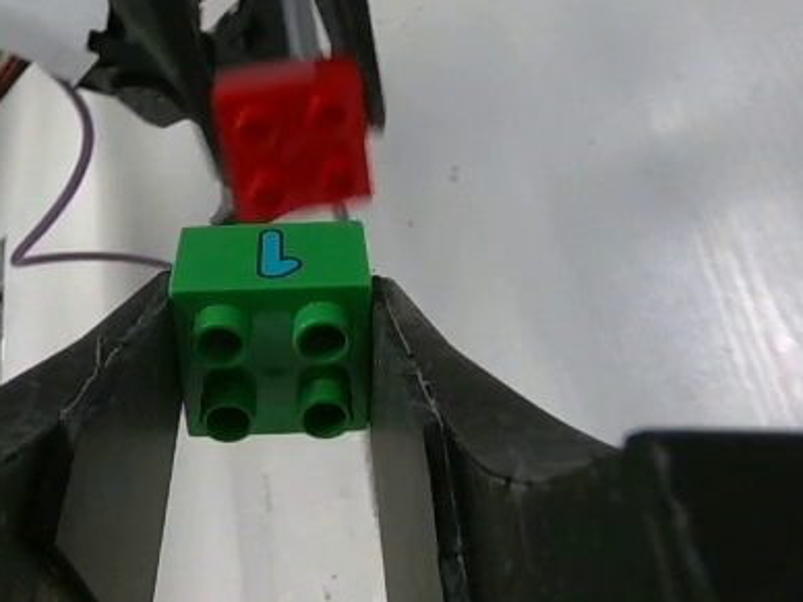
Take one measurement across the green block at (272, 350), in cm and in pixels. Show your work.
Actual size ≈ 3.5 cm
Opposite edges: (268, 226), (276, 433)
Apparent size = √((276 − 268)² + (433 − 226)²) = 207 px
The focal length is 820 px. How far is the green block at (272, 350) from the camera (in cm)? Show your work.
Distance = focal length × actual size ÷ apparent size = 820 × 3.5 ÷ 207 = 13.9 cm
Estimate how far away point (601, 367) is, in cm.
36.6
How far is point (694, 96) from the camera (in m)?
0.363
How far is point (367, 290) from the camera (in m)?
0.126
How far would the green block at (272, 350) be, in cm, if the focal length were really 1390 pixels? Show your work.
Distance = focal length × actual size ÷ apparent size = 1390 × 3.5 ÷ 207 = 23.5 cm
